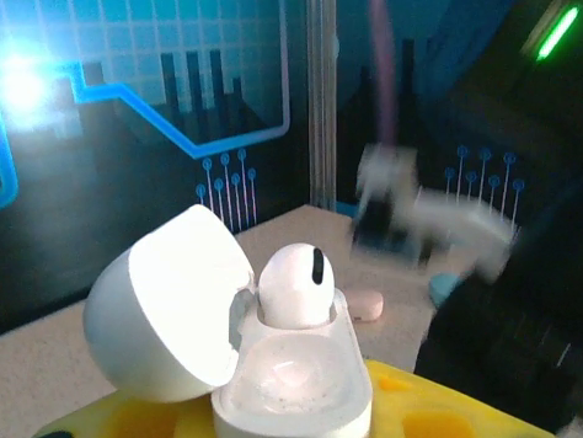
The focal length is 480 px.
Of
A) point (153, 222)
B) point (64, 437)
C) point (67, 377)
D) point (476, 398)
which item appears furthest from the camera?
point (153, 222)

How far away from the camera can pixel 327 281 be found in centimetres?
8.8

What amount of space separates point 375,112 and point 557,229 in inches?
27.29

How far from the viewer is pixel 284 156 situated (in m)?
0.885

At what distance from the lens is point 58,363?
0.503m

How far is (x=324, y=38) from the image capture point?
2.757ft

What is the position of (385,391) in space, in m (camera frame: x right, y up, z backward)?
(0.014, -0.026, -0.074)

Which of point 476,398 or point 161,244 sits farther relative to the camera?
point 476,398

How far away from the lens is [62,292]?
0.628 m

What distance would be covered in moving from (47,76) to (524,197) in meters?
0.671

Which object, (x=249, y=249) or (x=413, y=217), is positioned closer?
(x=413, y=217)

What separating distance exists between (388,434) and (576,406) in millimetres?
139

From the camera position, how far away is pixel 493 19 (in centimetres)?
13.5

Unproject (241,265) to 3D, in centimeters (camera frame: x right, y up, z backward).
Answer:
(-0.9, -0.9, -8.9)

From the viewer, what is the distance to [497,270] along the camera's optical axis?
0.201 m

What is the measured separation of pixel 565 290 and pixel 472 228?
45 mm

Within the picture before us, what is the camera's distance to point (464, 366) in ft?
0.618

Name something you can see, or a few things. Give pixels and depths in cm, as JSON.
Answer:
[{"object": "white charging case", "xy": [294, 420], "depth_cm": 5.6}, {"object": "lid", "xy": [165, 303], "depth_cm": 5.8}]
